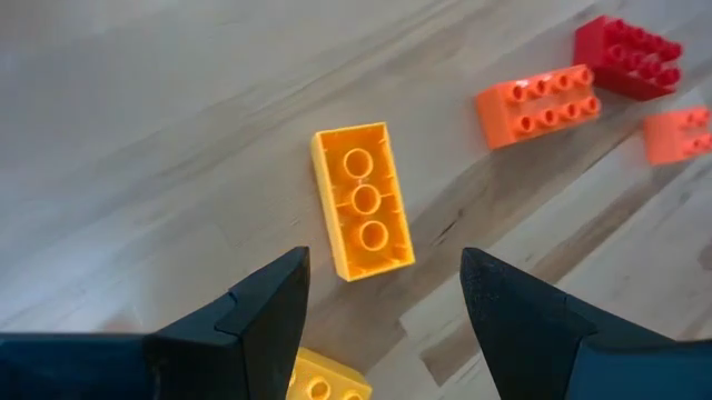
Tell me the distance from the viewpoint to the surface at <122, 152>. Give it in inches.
The camera is 5.8 inches from the surface at <122, 152>.
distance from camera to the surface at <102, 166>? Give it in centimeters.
Estimated at 14.5 centimeters.
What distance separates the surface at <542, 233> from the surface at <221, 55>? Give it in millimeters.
Just about 195 millimeters.
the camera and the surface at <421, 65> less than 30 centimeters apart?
yes
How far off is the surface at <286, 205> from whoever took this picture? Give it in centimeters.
Approximately 16.7 centimeters.
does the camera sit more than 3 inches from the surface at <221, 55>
yes
